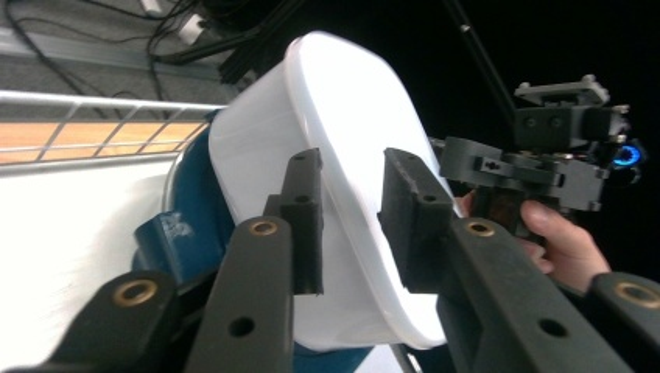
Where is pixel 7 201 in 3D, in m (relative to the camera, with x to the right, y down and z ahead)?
(-0.284, 0.013, 0.295)

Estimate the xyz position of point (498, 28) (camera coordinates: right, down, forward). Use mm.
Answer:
(511, -480, 1016)

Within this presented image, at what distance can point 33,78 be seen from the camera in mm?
1029

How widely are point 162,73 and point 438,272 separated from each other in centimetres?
158.1

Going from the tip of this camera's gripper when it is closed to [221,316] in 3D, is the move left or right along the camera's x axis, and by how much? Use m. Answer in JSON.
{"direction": "left", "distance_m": 0.021}

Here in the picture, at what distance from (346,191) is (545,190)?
146 millimetres

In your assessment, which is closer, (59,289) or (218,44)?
(59,289)

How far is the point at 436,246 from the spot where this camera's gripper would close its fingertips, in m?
0.039

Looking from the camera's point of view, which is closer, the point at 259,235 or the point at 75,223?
the point at 259,235

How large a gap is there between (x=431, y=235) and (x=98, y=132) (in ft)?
1.465

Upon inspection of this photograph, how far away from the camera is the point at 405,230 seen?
0.278ft

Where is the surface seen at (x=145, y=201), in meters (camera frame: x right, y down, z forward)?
(-0.215, 0.017, 0.391)

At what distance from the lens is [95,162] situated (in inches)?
14.44

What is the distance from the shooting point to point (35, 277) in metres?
0.289

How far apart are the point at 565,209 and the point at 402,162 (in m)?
0.199

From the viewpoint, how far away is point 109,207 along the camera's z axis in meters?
0.358

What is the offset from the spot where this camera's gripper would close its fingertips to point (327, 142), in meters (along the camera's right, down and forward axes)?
(-0.006, -0.013, 0.027)

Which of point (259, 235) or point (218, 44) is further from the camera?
point (218, 44)

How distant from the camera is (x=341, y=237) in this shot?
0.448 feet

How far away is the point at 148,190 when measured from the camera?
398 mm

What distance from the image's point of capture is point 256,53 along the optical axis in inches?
55.48

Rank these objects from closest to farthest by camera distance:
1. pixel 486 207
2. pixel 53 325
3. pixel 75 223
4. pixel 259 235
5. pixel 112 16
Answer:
pixel 259 235, pixel 486 207, pixel 53 325, pixel 75 223, pixel 112 16

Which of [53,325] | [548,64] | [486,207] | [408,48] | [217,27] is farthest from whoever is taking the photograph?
[217,27]

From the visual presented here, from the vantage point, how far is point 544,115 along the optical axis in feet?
0.832

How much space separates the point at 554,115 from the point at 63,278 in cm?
43.2

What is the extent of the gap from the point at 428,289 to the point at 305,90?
89 millimetres

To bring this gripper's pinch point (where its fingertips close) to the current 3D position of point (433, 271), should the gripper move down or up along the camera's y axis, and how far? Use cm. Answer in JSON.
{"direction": "down", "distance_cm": 2.6}
